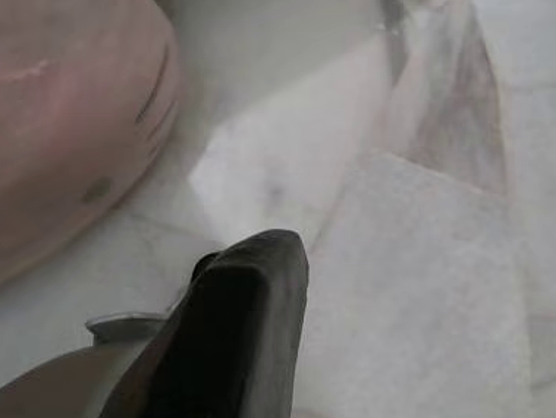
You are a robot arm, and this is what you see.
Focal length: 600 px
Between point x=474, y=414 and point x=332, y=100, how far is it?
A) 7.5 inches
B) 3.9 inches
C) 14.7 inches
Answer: C) 14.7 inches
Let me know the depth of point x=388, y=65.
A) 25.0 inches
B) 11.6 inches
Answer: A) 25.0 inches
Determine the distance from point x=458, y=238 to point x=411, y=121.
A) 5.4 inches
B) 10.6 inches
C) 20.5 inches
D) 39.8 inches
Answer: A) 5.4 inches
